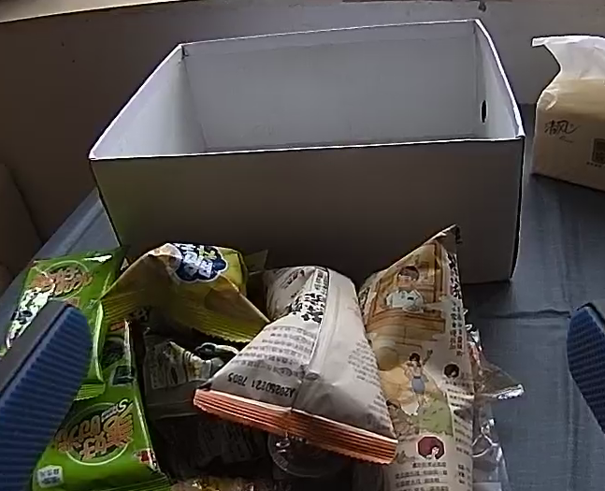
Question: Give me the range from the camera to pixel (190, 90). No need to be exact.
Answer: Approx. 55 centimetres

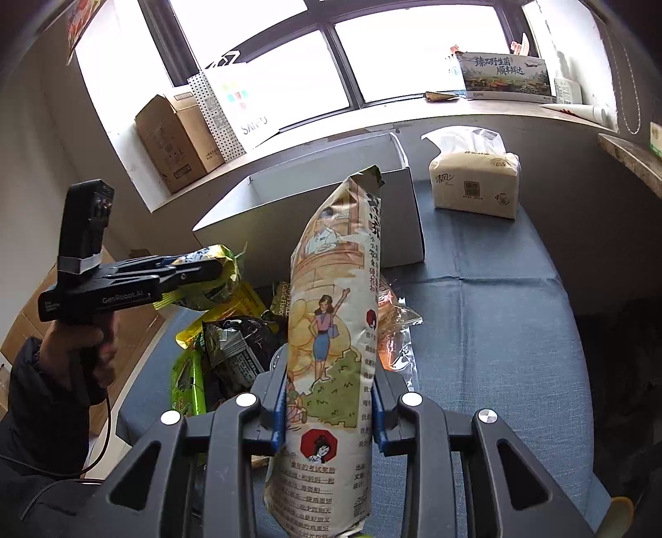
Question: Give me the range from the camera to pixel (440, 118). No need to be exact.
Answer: Approx. 36 centimetres

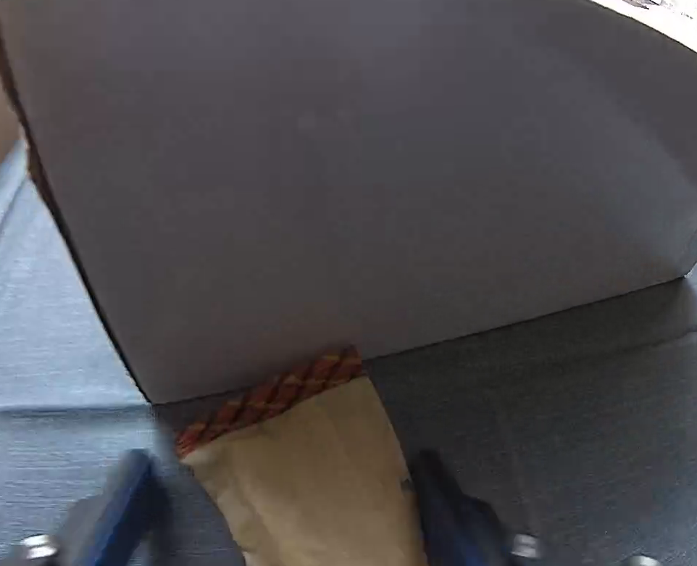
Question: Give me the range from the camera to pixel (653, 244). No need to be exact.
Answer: Approx. 16 centimetres

